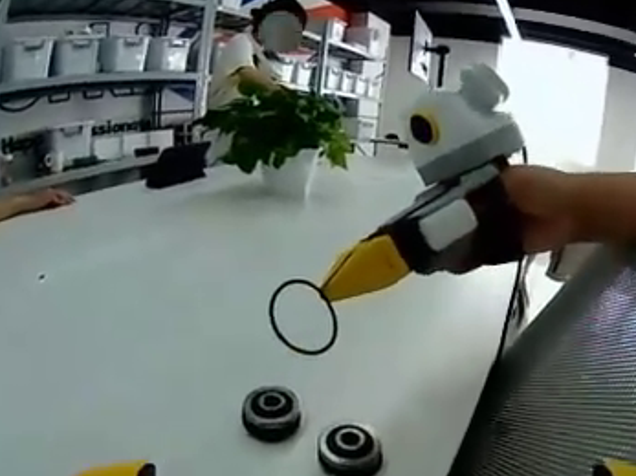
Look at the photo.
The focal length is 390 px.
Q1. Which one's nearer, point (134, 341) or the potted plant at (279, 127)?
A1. Point (134, 341).

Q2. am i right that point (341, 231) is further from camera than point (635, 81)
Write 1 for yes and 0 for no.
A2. 0

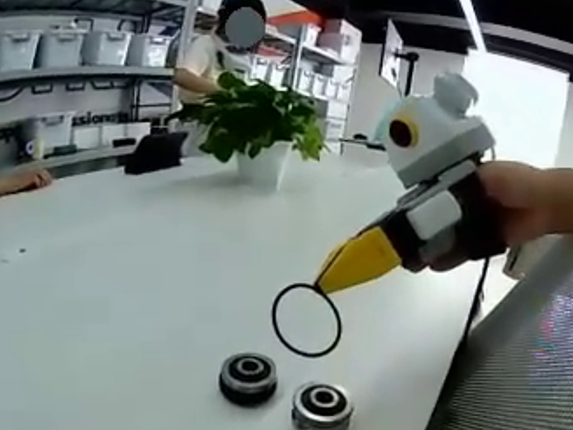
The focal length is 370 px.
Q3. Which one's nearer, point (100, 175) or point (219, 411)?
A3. Point (219, 411).

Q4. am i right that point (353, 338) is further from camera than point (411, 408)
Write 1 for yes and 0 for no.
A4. 1

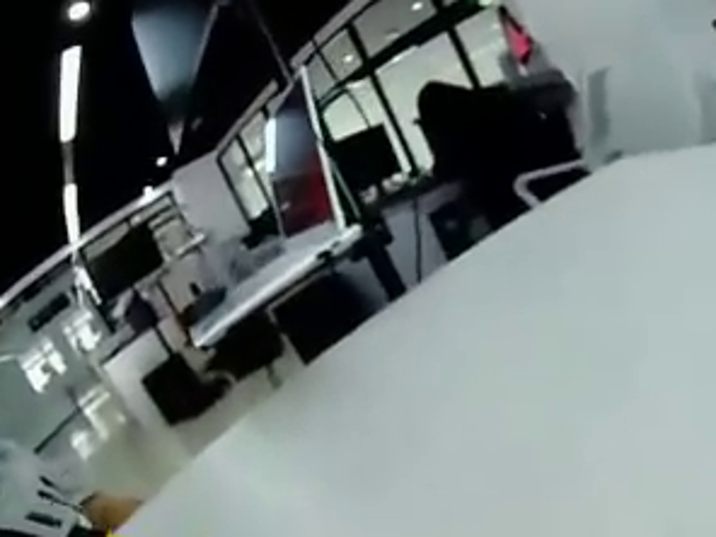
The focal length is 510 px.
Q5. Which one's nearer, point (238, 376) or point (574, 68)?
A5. Point (574, 68).

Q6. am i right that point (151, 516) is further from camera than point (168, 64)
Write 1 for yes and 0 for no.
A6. 0

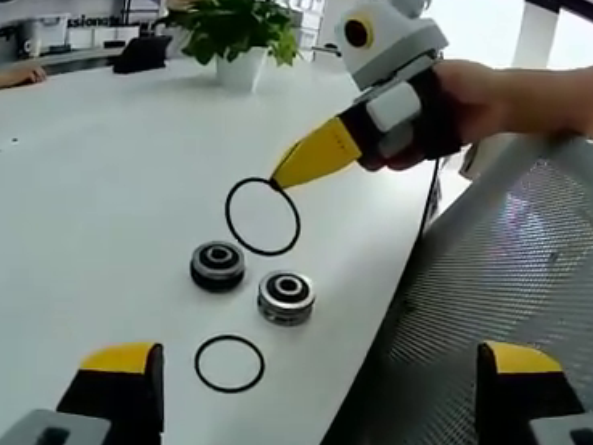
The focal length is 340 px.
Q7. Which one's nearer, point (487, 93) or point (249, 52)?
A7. Point (487, 93).

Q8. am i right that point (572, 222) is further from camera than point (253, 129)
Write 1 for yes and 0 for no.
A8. 0

